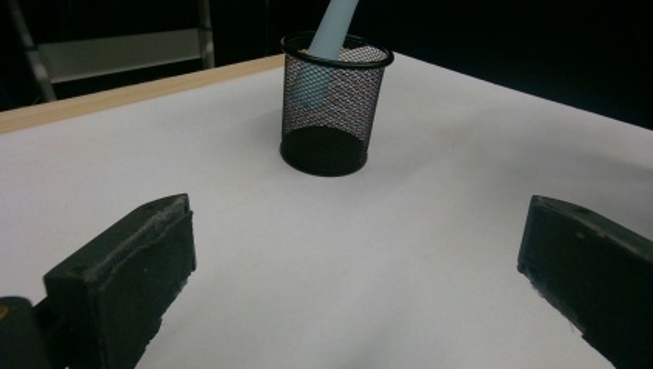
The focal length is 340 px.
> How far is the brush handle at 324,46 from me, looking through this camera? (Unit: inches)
Roughly 11.0 in.
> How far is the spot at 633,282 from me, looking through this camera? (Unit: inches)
Roughly 2.4 in.
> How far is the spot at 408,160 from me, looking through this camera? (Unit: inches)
Roughly 13.1 in.
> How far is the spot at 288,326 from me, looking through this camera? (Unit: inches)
Roughly 7.1 in.
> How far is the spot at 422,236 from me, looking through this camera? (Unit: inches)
Roughly 9.8 in.
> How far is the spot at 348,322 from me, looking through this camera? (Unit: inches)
Roughly 7.3 in.
